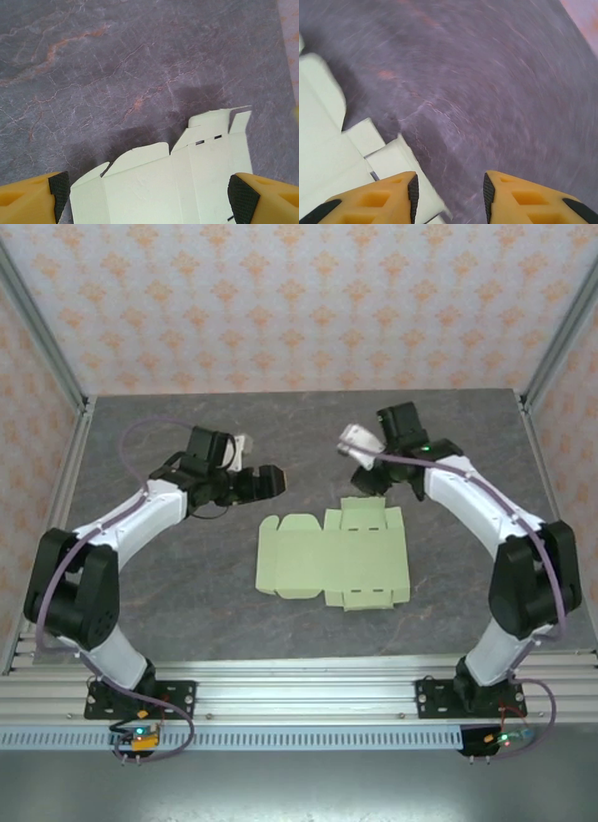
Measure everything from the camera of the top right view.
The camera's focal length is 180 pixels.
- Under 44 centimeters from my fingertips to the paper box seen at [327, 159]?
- Yes.
